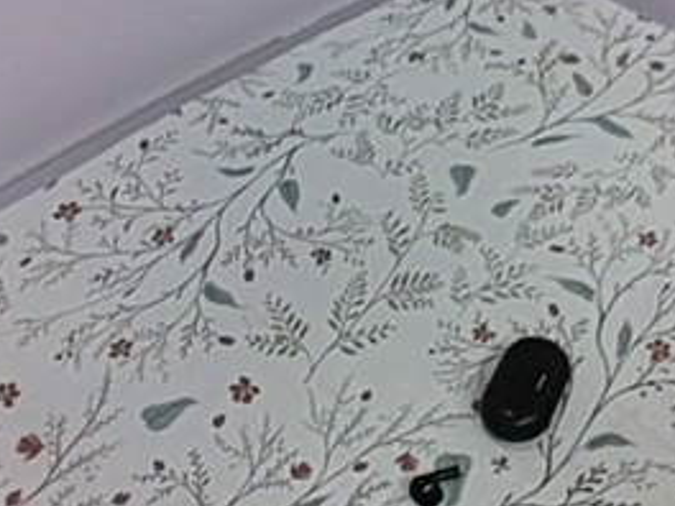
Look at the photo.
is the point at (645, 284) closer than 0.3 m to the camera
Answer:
no
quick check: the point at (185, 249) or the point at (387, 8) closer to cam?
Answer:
the point at (185, 249)
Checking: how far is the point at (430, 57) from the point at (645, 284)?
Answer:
0.27 m
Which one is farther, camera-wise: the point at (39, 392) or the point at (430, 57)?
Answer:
the point at (430, 57)
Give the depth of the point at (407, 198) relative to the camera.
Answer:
0.58 m
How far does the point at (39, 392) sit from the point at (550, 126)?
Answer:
0.40 m
